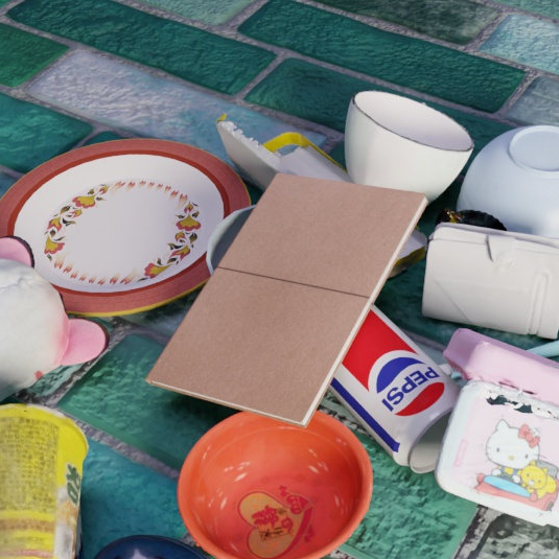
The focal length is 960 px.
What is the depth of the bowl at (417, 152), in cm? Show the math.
Endpoints: (345, 125), (470, 156)
Physical size ≈ 11.5 cm
Apparent size = √((470 - 345)² + (156 - 125)²) = 129 px
Distance = focal length × physical size / apparent size = 960 × 11.5 / 129 = 85.6 cm
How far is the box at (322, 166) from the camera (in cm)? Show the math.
Endpoints: (216, 227), (425, 250)
Physical size ≈ 18.5 cm
Apparent size = √((425 - 216)² + (250 - 227)²) = 210 px
Distance = focal length × physical size / apparent size = 960 × 18.5 / 210 = 84.6 cm
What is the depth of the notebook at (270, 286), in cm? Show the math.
Endpoints: (346, 182), (225, 405)
Physical size ≈ 19.0 cm
Apparent size = √((346 - 225)² + (405 - 182)²) = 254 px
Distance = focal length × physical size / apparent size = 960 × 19.0 / 254 = 71.8 cm
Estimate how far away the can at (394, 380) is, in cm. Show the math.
Endpoints: (373, 306), (431, 471)
Physical size ≈ 12.8 cm
Apparent size = √((431 - 373)² + (471 - 306)²) = 175 px
Distance = focal length × physical size / apparent size = 960 × 12.8 / 175 = 70.2 cm
